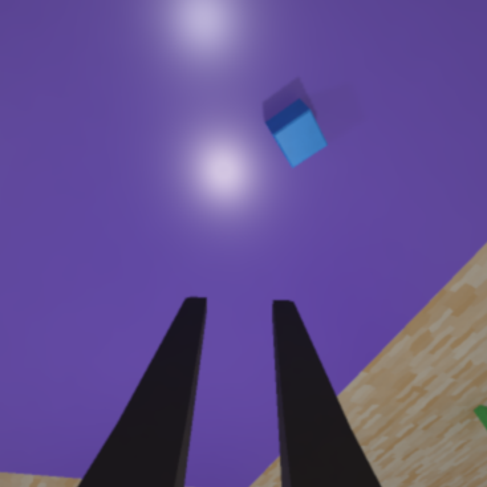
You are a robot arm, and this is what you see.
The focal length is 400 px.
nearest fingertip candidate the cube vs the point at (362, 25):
cube
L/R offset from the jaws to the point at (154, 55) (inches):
2.7 to the left
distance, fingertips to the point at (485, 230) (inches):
17.4
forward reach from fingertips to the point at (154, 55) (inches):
9.7
